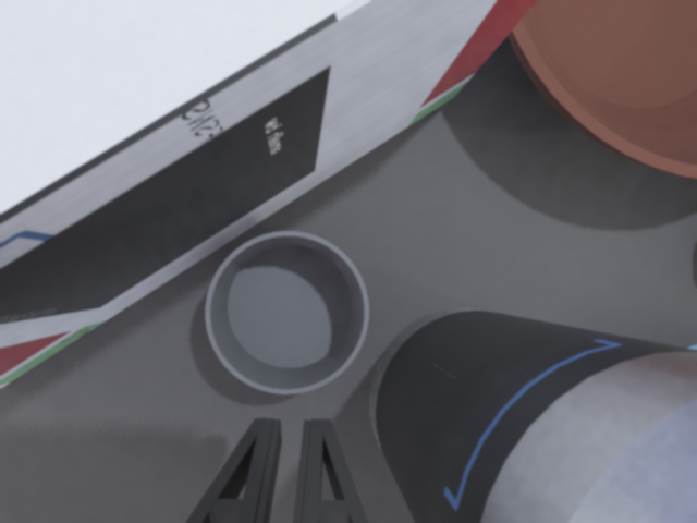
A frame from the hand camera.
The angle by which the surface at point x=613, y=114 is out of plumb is 50 deg.
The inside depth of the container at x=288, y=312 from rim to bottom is 2.8 centimetres.
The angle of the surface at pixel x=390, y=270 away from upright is 90 deg.
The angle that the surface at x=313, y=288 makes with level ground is 0 deg.
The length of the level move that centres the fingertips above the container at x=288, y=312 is 2.4 centimetres.
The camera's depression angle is 84 deg.
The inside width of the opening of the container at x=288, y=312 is 4.4 centimetres.
